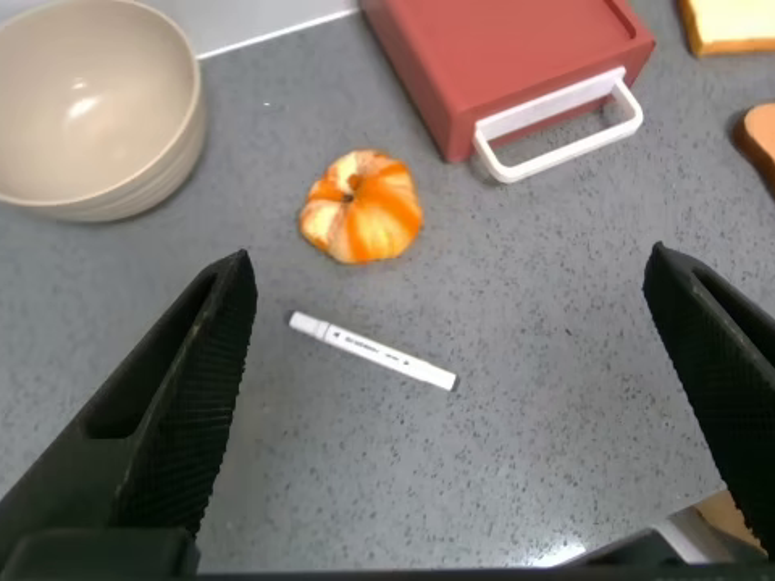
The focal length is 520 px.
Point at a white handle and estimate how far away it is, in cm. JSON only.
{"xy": [527, 113], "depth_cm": 45.9}
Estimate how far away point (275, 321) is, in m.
0.445
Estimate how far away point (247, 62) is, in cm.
54.1
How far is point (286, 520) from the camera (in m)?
0.392
